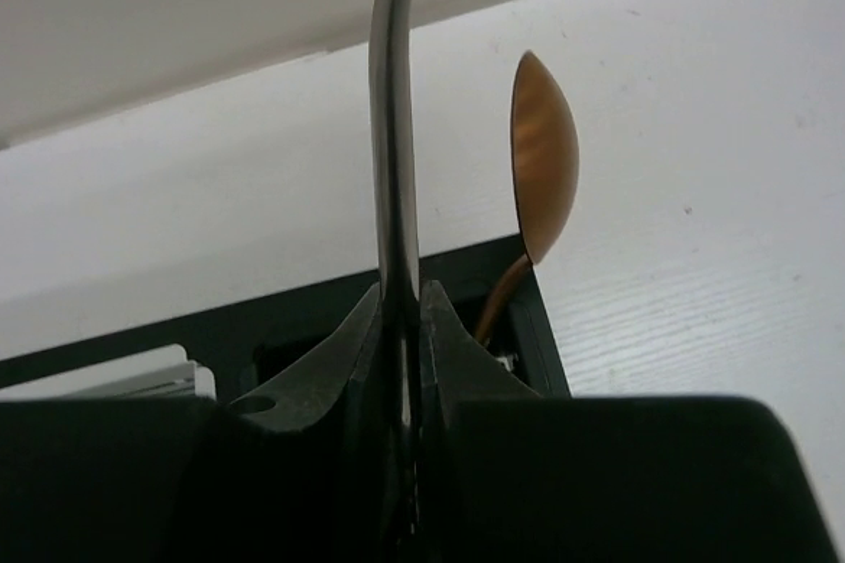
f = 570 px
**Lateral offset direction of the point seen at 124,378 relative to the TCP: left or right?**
left

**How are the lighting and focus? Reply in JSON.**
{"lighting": "dim, with the foreground in deep shadow", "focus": "slightly soft"}

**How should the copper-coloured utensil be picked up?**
Grip it gently by its thin handle and lift it straight out, keeping clear of the container's rim.

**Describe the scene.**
A gripper with dark fingers is closed around a long, shiny silver rod or handle. Behind it, a black container on a white surface holds a copper-coloured spoon or ladle and some white items.

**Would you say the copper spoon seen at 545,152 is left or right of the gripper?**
right

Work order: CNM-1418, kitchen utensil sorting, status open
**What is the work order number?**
The work order number is CNM-1418.

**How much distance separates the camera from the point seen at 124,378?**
168 millimetres

